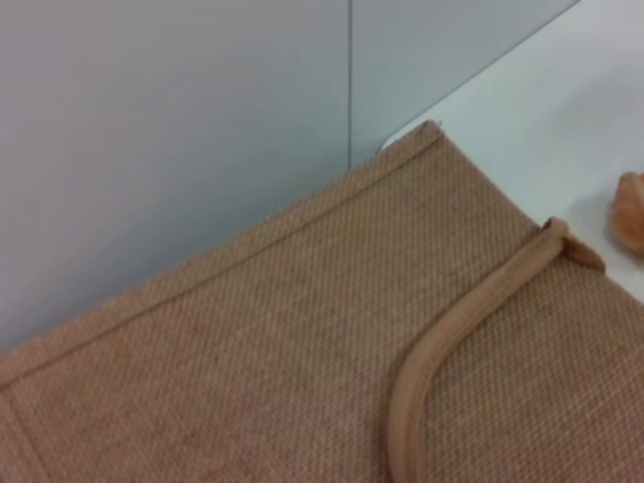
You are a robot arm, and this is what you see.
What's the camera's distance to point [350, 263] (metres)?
0.277 m
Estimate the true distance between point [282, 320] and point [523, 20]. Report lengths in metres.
0.357 m
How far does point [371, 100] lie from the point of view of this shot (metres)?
0.370 m
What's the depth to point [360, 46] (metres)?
0.340 m
